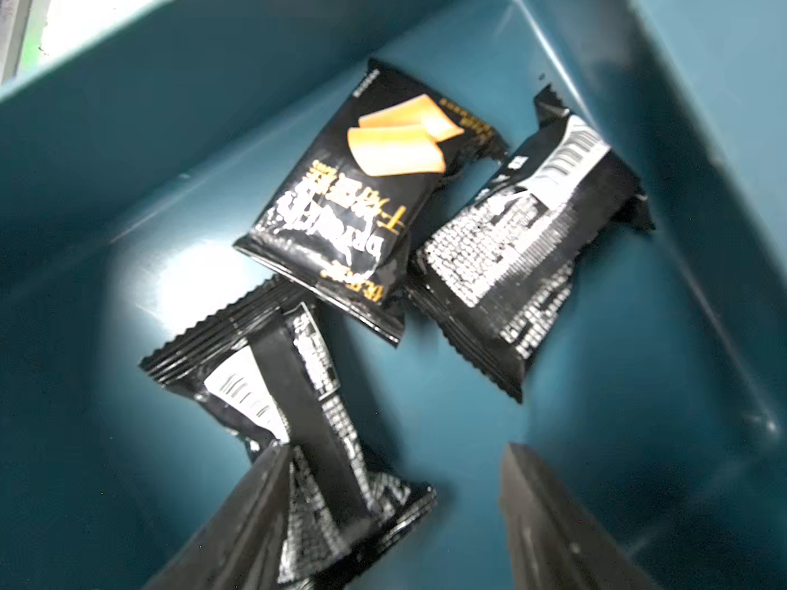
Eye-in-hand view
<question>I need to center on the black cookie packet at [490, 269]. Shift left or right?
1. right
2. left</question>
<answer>1. right</answer>
